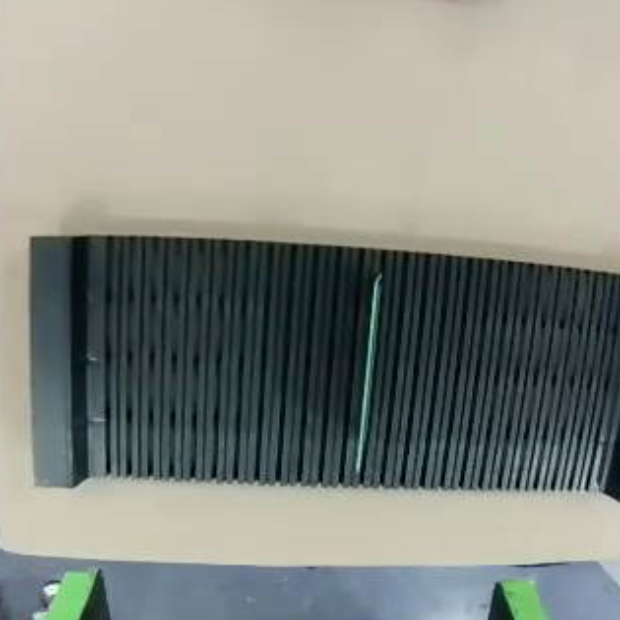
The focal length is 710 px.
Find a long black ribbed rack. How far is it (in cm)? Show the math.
Position in the image: (193, 357)
Edges: (353, 484), (359, 248)
Span in pixels = √((359 - 353)² + (484 - 248)²) = 236 px
True span ≈ 17.6 cm
Depth = focal length × true span / span in pixels = 710 × 17.6 / 236 = 52.9 cm
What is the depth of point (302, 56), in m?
0.47
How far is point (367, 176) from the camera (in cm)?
49.3
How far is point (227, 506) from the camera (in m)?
0.55
